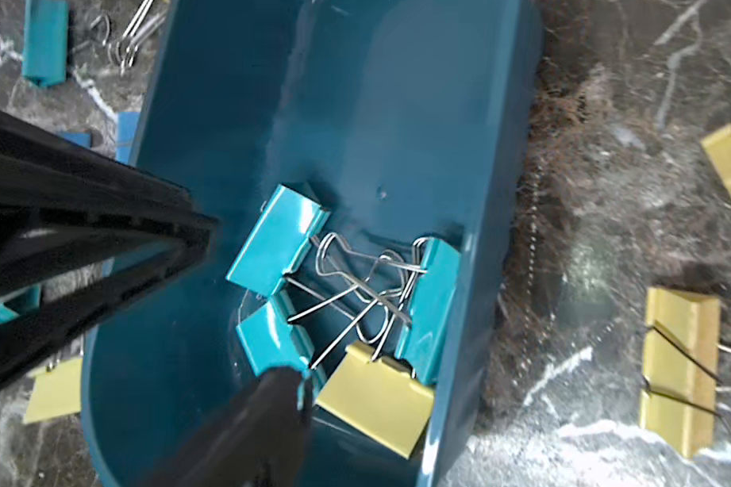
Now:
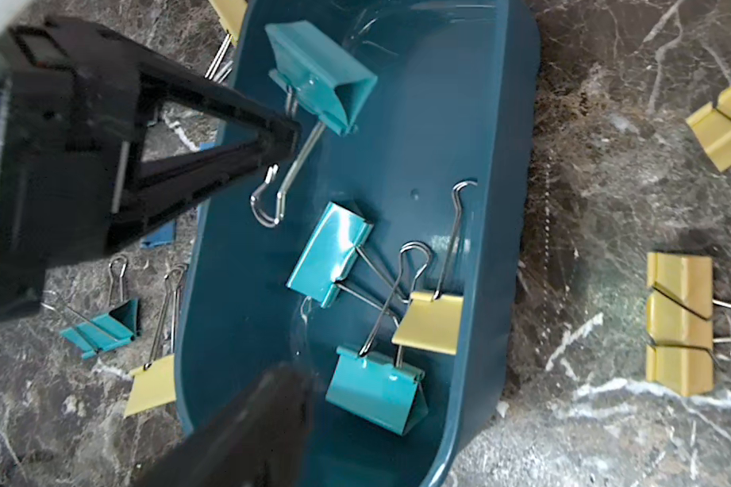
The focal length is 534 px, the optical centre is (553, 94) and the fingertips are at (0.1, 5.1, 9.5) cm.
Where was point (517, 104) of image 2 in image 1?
[516, 111]
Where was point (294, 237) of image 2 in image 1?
[235, 228]
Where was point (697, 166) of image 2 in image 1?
[708, 193]
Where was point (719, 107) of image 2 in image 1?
out of view
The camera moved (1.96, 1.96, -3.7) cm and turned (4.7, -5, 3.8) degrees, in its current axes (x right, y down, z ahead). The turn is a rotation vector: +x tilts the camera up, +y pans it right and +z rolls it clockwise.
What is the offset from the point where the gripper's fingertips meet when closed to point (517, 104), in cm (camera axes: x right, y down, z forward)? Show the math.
Same point in image 1: (516, 111)
Lens distortion: small
Without the rotation = (516, 111) rotated by (-4.7, 5, -3.8) degrees = (565, 156)
Shift in y = 156 − 104 = 52 px
Pixels from centre = 156 − 94 = 62 px
Depth = (focal length × move down − pixels from centre × move ahead) / shift = (534 × 1.96 − 62 × (-3.7)) / 52 = (1046.64 − (-229.4)) / 52 = 1276.04 / 52 = 24.5 cm
Right of the camera = (x − centre x) × depth / focal length = (517 − 553) × 24.5 / 534 = -1.7 cm
Down from the camera = (y − centre y) × depth / focal length = (104 − 94) × 24.5 / 534 = 0.5 cm
Offset = (right, down, depth) − fingertips = (-1.7, 0.5, 24.5) − (0.1, 5.1, 9.5) = (-1.8, -4.6, 15.0) cm
Would closing now pinch that exact spot? no
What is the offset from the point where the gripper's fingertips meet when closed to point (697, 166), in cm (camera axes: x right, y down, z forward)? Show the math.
Same point in image 1: (708, 193)
Lens distortion: small
Without the rotation = (708, 193) rotated by (-4.7, 5, -3.8) degrees = (772, 230)
Shift in x = 772 − 697 = 75 px
Pixels from centre = 772 − 553 = 219 px
Depth = (focal length × move right − pixels from centre × move ahead) / shift = (534 × 1.96 − 219 × (-3.7)) / 75 = (1046.64 − (-810.3)) / 75 = 1856.94 / 75 = 24.8 cm
Right of the camera ≈ 6.7 cm
Down from the camera ≈ 3.1 cm
Offset = (right, down, depth) − fingertips = (6.7, 3.1, 24.8) − (0.1, 5.1, 9.5) = (6.6, -2.0, 15.3) cm
Would closing now pinch that exact spot? no
